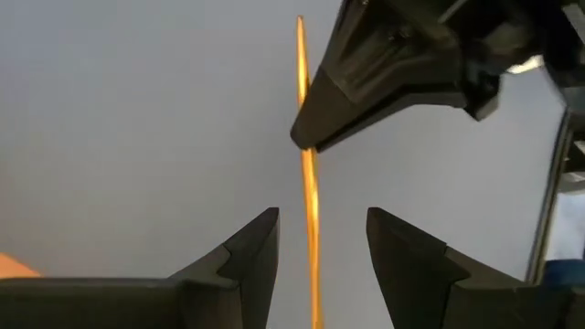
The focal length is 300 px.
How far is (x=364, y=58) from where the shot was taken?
5.04 inches

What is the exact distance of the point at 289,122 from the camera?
0.796 feet

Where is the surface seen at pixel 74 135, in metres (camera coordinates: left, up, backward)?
(0.134, 0.019, -0.178)

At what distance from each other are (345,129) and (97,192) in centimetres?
15.1

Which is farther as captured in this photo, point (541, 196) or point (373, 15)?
point (541, 196)

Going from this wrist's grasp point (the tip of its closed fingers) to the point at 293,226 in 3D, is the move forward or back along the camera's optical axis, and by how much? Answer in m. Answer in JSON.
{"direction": "forward", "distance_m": 0.115}

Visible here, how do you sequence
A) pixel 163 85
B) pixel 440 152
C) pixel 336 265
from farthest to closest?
pixel 440 152 → pixel 336 265 → pixel 163 85

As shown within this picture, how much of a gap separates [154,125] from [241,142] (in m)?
0.06

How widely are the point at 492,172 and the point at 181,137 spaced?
333mm

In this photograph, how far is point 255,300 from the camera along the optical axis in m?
0.07

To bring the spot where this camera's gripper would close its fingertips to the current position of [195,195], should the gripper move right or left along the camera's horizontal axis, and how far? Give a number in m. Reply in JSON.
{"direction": "left", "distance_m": 0.078}

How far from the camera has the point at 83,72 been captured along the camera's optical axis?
0.19m

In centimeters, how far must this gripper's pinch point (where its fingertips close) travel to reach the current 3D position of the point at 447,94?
7.9

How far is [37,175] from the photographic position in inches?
6.55

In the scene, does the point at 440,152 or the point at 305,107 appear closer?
the point at 305,107

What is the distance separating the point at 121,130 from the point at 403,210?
0.776 feet

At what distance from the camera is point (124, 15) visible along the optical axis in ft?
0.68

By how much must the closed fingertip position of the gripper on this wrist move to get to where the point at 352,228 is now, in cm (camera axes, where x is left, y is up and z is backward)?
(-3.7, -3.1, -13.6)

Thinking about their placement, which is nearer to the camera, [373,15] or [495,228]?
[373,15]

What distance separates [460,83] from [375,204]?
0.15 meters

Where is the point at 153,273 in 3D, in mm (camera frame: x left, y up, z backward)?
(87, -65, -179)

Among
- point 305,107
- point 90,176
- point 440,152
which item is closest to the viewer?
point 305,107

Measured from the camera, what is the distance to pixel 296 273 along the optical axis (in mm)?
218

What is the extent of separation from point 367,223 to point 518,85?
421 millimetres

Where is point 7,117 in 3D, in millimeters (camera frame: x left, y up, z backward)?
(164, 29, -167)

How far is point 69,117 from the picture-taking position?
0.18 metres

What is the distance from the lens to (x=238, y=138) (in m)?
0.22
